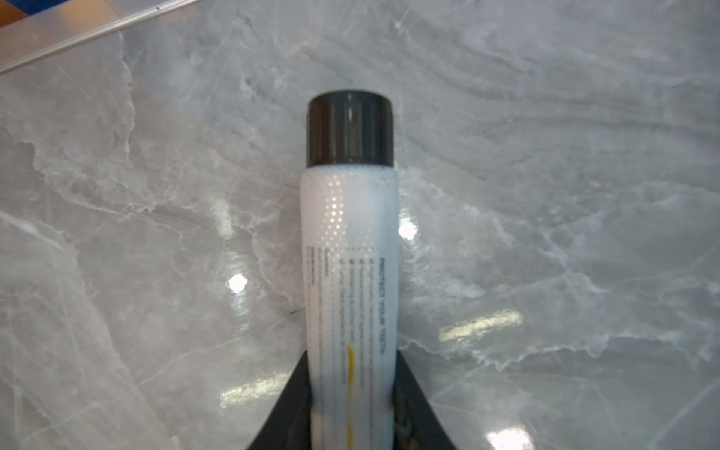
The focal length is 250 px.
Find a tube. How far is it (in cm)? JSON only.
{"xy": [348, 185], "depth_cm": 7.1}
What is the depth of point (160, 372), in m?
0.109
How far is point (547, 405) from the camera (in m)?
0.097
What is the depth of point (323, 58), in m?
0.108
